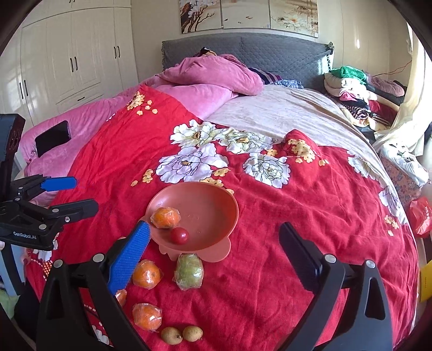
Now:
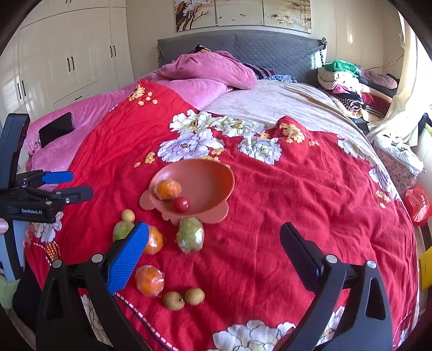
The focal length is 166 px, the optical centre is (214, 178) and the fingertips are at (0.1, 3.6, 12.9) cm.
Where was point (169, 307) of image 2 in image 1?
[167, 342]
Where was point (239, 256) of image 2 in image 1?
[240, 297]
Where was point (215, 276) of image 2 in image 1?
[214, 316]
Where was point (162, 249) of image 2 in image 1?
[159, 283]
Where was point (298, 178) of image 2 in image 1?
[307, 206]
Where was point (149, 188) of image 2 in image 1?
[146, 214]
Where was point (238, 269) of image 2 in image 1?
[237, 310]
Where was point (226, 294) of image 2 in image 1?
[224, 334]
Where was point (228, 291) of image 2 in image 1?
[226, 331]
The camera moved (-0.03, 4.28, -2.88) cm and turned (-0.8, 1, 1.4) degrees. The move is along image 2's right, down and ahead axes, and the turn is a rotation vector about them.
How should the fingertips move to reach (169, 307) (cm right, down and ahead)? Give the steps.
Same point in image 1: (167, 342)
Lens distortion: too large to triangulate
Depth ≈ 14.8 cm
Right of the camera ≈ -5.4 cm
Down from the camera ≈ 15.5 cm
From the fingertips = (right, down, depth) − fingertips = (-5.4, 15.5, 14.8) − (0.1, 3.6, 12.9) = (-5.5, 11.9, 1.9) cm
Between the fingers? no
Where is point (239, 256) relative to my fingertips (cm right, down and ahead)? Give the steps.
Same point in image 1: (240, 297)
Lens distortion: too large to triangulate
Depth ≈ 19.3 cm
Right of the camera ≈ 3.3 cm
Down from the camera ≈ 10.0 cm
From the fingertips = (right, down, depth) − fingertips = (3.3, 10.0, 19.3) − (0.1, 3.6, 12.9) = (3.2, 6.4, 6.4) cm
Between the fingers? no
